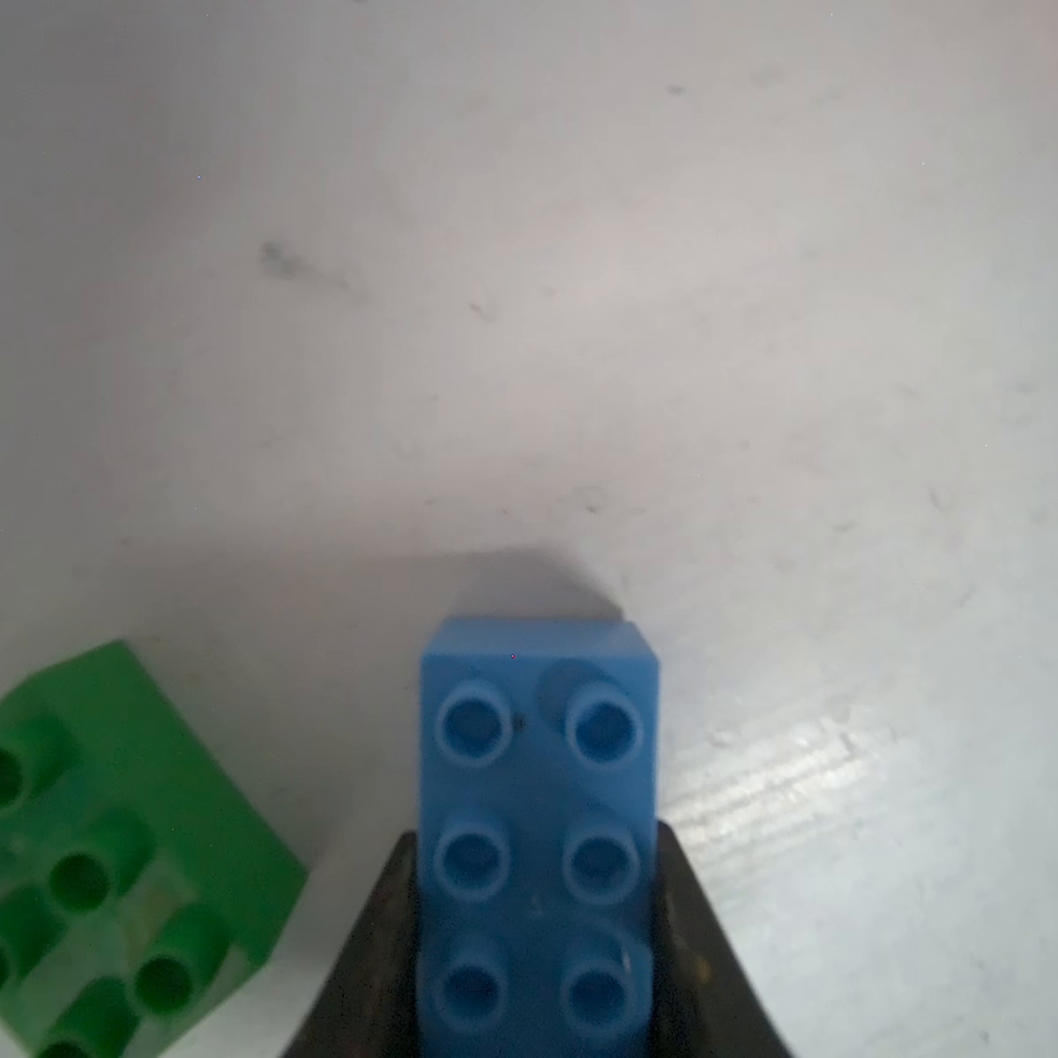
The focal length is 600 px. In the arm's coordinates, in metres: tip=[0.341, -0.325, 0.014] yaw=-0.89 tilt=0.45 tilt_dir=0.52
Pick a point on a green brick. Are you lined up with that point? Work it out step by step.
Green brick: pixel (80, 852)
Where the gripper would land: (519, 853)
Error right in the picture ~ -0.057 m
Error up in the picture ~ 0.012 m
Picture right, in the arm's axes = (cos(yaw), sin(yaw)) = (cos(-0.89), sin(-0.89)) = (0.629, -0.777)
Picture up, in the arm's axes = (-sin(yaw), cos(yaw)) = (0.777, 0.629)
Move = error right * picture right + error up * picture up = -0.057 * (0.629, -0.777) + 0.012 * (0.777, 0.629) = (-0.027, 0.052) m
Target = tip + move = (0.341, -0.325) + (-0.027, 0.052) = (0.314, -0.273) m
Length of the move = sqrt((-0.027)**2 + 0.052**2) = 0.059 m
Lined up (within 0.02 m)? 0.059 >= 0.02, so no
